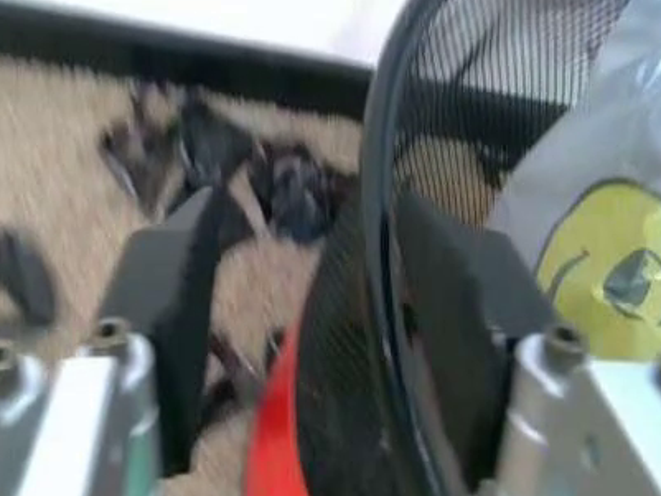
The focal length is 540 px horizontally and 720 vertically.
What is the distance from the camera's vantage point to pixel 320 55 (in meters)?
0.44

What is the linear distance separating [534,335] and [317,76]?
384mm

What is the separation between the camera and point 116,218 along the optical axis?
38.3 centimetres

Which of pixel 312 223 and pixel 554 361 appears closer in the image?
pixel 554 361

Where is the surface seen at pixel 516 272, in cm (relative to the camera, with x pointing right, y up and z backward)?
(3.3, -0.3, -10.1)

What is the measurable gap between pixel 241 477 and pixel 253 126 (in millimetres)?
214

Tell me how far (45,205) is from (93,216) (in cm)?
3.4

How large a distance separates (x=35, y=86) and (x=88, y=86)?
0.131ft

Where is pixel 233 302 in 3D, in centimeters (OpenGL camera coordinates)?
(-7.3, -3.0, -39.4)

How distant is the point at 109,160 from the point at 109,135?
0.02 m

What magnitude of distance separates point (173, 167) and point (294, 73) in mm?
117

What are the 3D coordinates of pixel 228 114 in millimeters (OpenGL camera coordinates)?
(-87, 85, -445)

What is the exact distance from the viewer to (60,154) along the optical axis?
0.39 m

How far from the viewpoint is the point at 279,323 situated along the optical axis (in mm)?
401

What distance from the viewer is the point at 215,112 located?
43.8 centimetres

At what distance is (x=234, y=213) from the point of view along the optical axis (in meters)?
0.42

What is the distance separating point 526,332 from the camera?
9.0 cm

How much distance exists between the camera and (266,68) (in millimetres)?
438

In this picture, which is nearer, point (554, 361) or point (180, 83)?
point (554, 361)

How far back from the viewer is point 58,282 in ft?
1.16
